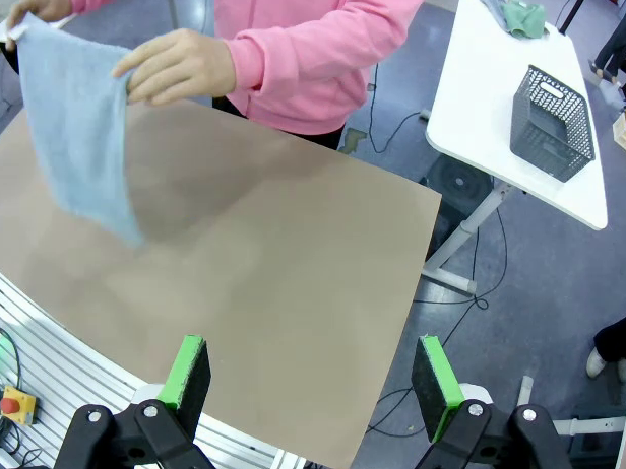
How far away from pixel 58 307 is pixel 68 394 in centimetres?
22.8

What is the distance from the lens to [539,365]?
1.48m

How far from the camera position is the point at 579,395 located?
4.635 ft

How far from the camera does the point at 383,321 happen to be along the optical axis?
0.65 meters

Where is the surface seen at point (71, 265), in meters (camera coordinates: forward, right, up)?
(0.642, -0.496, -0.062)

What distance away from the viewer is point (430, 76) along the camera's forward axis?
229.3cm

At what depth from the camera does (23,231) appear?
66.0 centimetres

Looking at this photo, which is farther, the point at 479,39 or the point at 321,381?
the point at 479,39

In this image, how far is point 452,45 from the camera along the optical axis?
3.493 ft

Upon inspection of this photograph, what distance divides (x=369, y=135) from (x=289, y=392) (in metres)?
1.67

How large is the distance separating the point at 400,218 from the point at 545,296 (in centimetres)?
140.9

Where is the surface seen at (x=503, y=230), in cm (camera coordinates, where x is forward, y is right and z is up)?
(178.8, 101.7, 2.1)

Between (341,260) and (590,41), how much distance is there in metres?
4.53

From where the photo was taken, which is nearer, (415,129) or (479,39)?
(479,39)

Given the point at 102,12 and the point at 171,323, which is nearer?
the point at 171,323

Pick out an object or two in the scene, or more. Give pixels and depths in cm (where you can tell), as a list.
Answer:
- towel (81, 130)
- basket (553, 123): 94.4 cm

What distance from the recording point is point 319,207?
2.431 feet

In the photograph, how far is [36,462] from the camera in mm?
557
